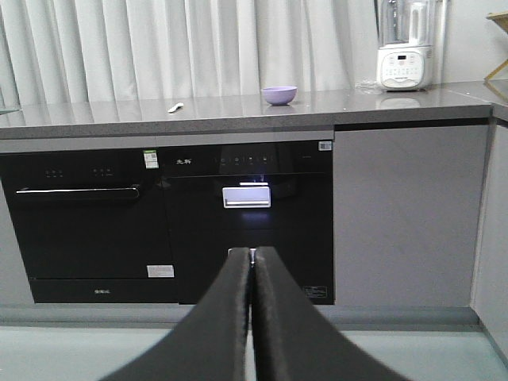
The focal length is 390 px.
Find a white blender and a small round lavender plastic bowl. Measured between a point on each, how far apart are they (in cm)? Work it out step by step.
White blender: pixel (406, 20), depth: about 149.2 cm
Small round lavender plastic bowl: pixel (279, 95), depth: about 141.4 cm
Difference across the image: about 56.7 cm
Depth difference = 149.2 - 141.4 = 7.8 cm
Distance = sqrt(difference across the image^2 + depth difference^2) = sqrt(56.7^2 + 7.8^2) = 57.2 cm
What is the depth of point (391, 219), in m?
1.296
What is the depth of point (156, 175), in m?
1.357
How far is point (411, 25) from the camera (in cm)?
150.1
